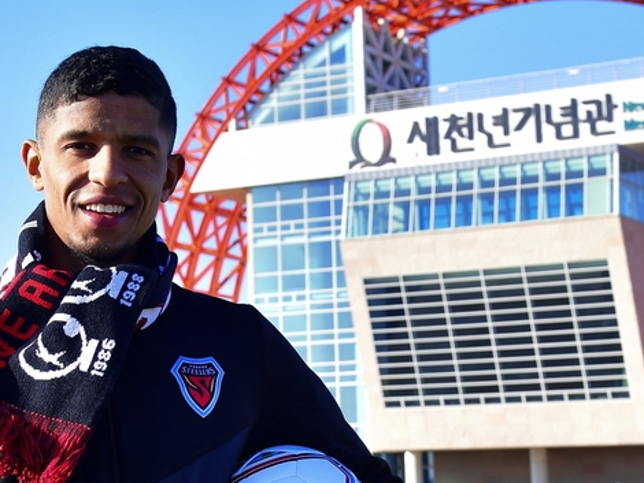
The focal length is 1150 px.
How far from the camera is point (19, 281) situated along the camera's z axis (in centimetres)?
305

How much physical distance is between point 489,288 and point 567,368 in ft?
15.1

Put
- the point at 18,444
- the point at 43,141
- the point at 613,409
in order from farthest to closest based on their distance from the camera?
the point at 613,409 → the point at 43,141 → the point at 18,444

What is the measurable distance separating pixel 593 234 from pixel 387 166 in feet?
31.6

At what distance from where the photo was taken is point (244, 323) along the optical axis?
11.0ft

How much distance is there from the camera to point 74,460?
107 inches

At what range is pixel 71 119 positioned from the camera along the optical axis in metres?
3.15

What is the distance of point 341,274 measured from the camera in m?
52.3

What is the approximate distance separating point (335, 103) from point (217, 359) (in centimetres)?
4959

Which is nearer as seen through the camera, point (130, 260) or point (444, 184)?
point (130, 260)

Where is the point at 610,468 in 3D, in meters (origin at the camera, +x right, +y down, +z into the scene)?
(12.64, 9.97, 49.73)

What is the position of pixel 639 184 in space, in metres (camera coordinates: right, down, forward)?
(12.92, -2.33, 46.90)

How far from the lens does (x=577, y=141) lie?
46.6 m

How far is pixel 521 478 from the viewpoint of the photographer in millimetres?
51622

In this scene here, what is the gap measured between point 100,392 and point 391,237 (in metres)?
44.7

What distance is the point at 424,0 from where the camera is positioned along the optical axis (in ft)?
174

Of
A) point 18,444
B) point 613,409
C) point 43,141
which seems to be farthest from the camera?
point 613,409

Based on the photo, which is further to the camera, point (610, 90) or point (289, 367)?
point (610, 90)

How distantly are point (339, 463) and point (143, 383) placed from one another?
73cm

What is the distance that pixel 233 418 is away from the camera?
3.15 m

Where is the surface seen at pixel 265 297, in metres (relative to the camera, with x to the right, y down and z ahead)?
(-2.65, 2.63, 53.47)

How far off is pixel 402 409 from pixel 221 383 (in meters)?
46.5

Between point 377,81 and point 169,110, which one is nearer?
point 169,110
